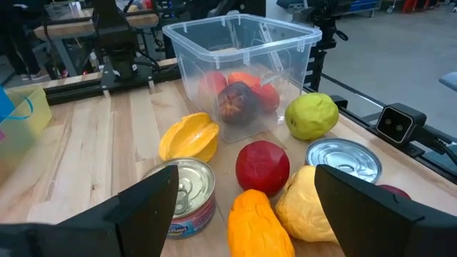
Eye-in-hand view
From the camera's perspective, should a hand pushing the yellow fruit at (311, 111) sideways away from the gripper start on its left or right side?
Left.
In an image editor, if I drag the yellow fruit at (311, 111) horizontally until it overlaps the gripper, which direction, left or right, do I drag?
Left.
